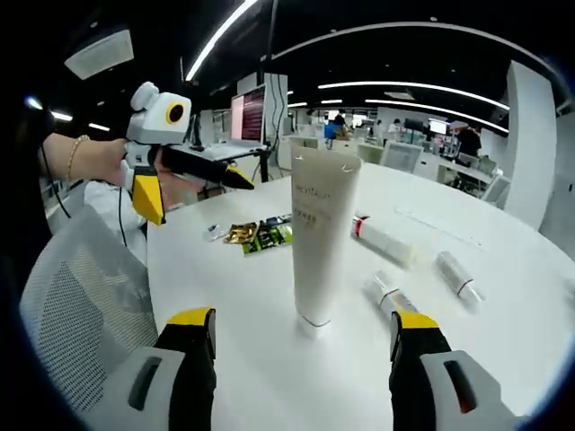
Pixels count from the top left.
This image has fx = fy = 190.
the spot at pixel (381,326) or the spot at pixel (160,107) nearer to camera spot at pixel (160,107)
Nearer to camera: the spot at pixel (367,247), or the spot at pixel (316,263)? spot at pixel (316,263)
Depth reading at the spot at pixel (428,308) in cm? 20.4
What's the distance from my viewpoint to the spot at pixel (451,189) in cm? 71.6
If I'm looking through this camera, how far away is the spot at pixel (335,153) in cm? 9.9
